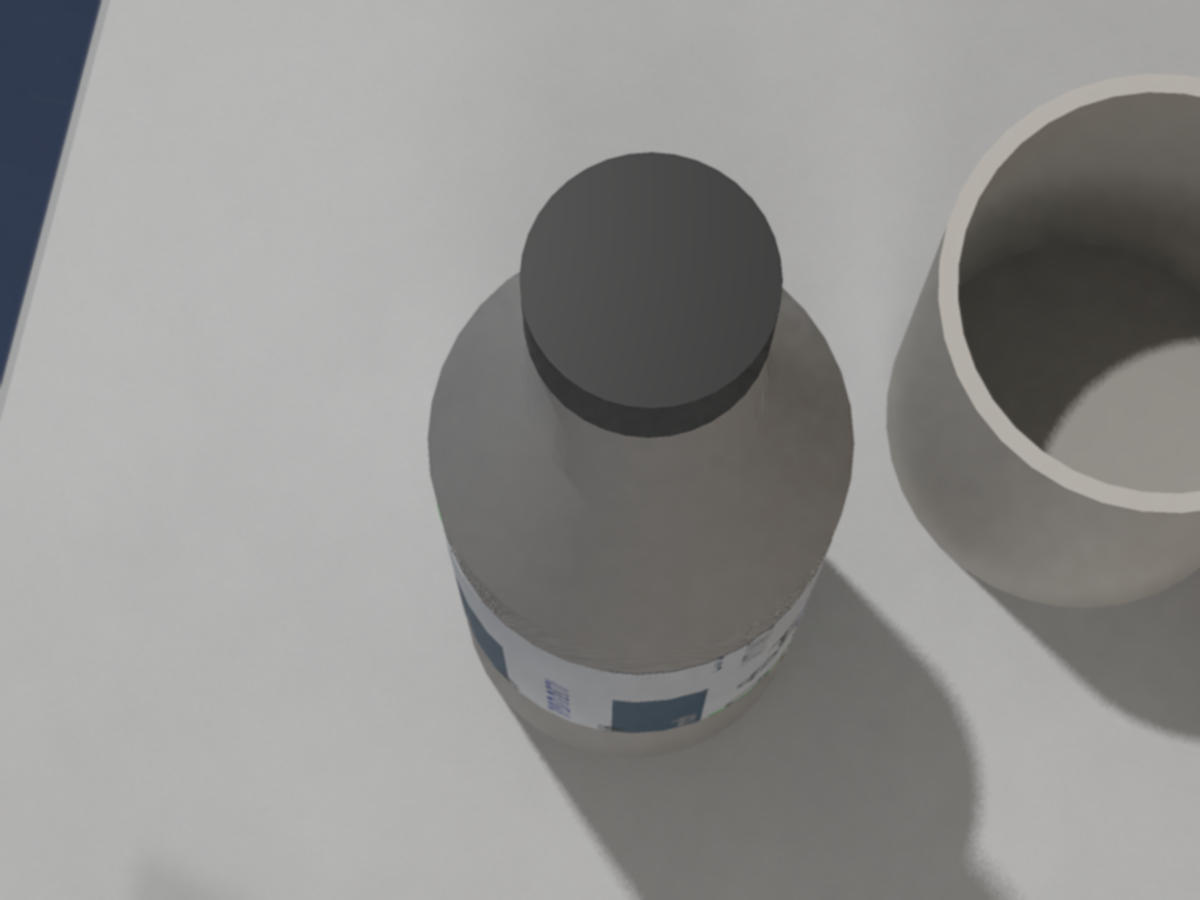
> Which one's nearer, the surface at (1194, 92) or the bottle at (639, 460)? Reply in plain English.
The bottle at (639, 460) sits closer.
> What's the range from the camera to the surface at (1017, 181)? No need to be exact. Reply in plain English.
It's about 560 millimeters away.
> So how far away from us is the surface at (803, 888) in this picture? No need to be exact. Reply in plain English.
604 millimeters, roughly.
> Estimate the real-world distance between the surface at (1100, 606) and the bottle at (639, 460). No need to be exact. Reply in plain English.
That's roughly 217 millimeters.
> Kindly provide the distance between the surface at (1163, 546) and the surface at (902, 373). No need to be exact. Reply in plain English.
Around 61 millimeters, point to point.
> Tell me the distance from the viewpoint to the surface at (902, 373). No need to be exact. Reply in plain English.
Depth: 588 millimeters.
